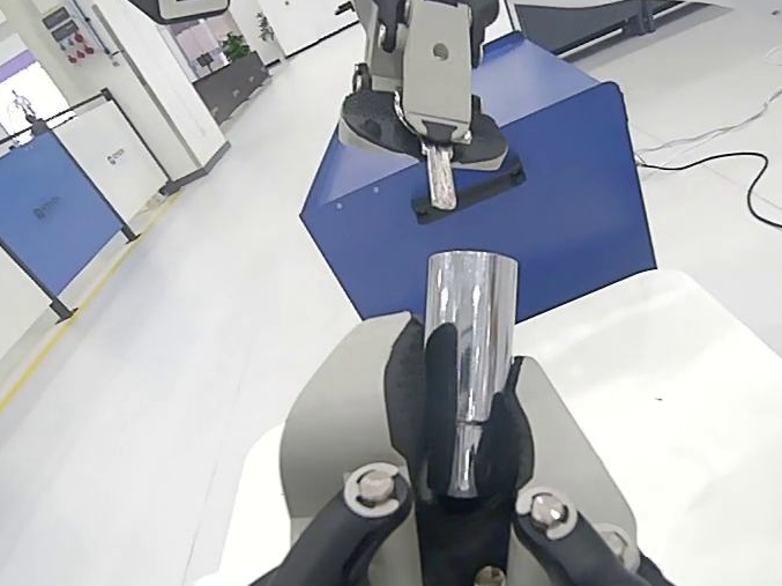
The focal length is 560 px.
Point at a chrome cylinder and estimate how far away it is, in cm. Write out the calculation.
Location: (471, 288)
Opposite edges: (458, 497), (475, 250)
Size in pixels = √((475 − 458)² + (497 − 250)²) = 248 px
Actual size ≈ 5.1 cm
Distance from the camera = focal length × actual size ÷ size in pixels = 560 × 5.1 ÷ 248 = 11.5 cm
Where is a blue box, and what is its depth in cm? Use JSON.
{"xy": [574, 224], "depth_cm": 70.1}
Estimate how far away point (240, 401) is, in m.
2.08
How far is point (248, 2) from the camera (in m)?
6.48
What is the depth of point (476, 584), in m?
0.11
